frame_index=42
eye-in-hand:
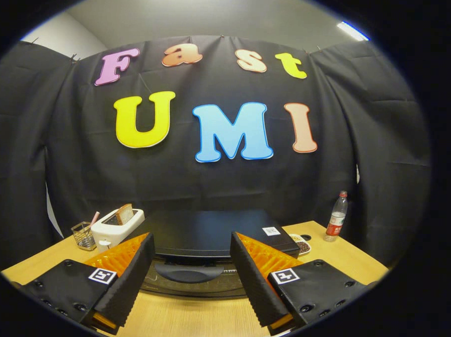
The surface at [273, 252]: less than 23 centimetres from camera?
yes
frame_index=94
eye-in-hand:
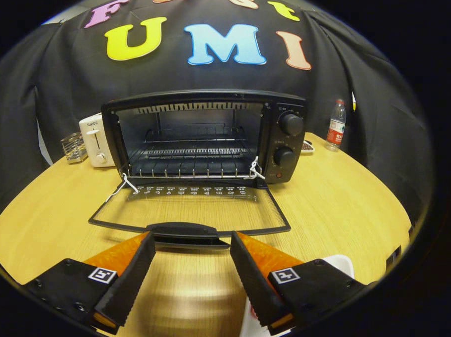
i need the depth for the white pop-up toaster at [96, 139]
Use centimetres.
around 29.5 centimetres
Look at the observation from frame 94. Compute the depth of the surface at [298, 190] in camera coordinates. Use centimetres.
around 30.2 centimetres
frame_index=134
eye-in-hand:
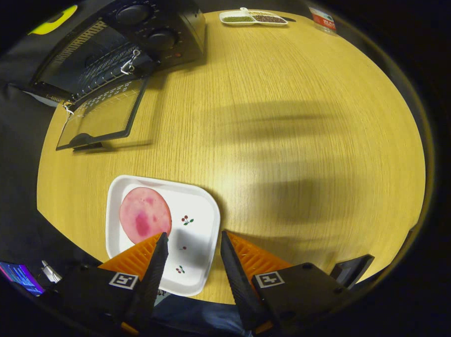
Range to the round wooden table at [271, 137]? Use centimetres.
around 15.8 centimetres
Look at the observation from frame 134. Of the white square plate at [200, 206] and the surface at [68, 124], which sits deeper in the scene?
the surface at [68, 124]
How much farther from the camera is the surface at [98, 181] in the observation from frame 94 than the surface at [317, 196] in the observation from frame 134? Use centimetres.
16.2 centimetres
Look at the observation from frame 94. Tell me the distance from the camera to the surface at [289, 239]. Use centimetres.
around 20.3 centimetres
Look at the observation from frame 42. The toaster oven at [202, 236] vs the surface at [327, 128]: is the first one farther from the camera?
no
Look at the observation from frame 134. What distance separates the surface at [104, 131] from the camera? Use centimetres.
around 16.1 centimetres
